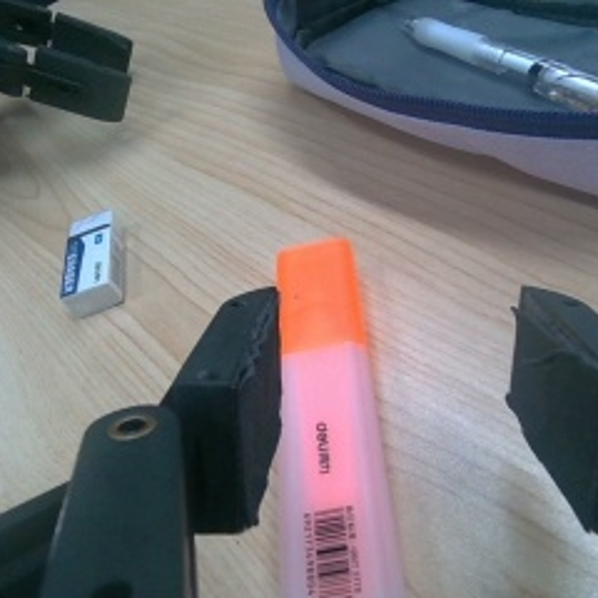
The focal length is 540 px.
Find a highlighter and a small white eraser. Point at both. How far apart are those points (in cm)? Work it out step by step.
Highlighter: pixel (340, 559), depth ≈ 10.7 cm
Small white eraser: pixel (90, 282), depth ≈ 18.5 cm
Gap across the image ≈ 10.4 cm
Depth gap = 18.5 - 10.7 = 7.8 cm
Straight-line distance = sqrt(gap across the image^2 + depth gap^2) = sqrt(10.4^2 + 7.8^2) = 13.0 cm
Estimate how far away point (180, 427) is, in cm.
7.1
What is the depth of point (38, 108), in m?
0.314
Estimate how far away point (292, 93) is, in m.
0.261
